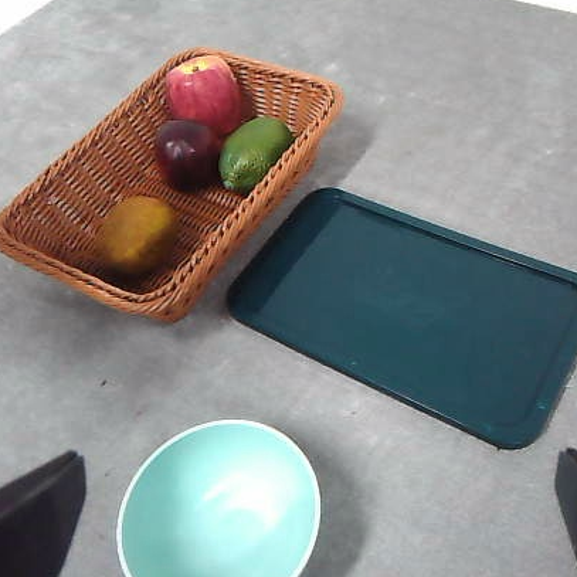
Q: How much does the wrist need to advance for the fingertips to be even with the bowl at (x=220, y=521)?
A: 24.7 cm.
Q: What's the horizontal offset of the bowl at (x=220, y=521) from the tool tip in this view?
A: 6.7 cm left.
